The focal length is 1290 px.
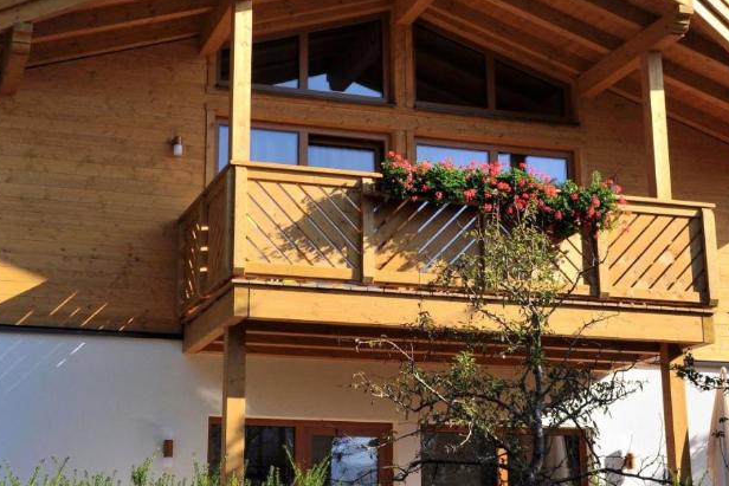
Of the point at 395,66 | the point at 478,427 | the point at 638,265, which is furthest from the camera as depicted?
the point at 395,66

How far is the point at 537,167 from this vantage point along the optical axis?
1313 cm

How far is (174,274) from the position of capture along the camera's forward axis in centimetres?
1151

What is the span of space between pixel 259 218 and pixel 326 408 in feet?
7.82

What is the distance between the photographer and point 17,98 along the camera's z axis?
37.5ft

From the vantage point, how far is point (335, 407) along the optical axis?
38.3 feet

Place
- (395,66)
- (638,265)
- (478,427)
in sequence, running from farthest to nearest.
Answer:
1. (395,66)
2. (638,265)
3. (478,427)

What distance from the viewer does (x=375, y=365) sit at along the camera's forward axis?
11792 mm

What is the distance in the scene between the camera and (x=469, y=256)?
10368mm

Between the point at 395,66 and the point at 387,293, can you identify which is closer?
the point at 387,293

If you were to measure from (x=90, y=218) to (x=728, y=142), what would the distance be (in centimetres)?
676

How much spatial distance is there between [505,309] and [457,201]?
37.0 inches

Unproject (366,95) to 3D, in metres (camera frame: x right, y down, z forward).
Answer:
(0.02, -1.47, 12.81)

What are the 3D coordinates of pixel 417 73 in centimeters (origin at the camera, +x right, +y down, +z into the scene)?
(54, -172, 1312)

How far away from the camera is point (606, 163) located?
523 inches

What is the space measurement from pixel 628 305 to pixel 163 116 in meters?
4.53

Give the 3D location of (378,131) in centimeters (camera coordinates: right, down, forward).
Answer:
(13, -109, 1262)

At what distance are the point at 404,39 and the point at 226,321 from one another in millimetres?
4426

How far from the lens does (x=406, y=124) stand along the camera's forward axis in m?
12.6

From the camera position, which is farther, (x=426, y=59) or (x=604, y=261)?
(x=426, y=59)

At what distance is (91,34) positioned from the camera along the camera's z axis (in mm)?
11503

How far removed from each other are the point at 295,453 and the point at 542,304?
10.4 feet

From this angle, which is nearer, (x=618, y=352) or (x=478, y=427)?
(x=478, y=427)
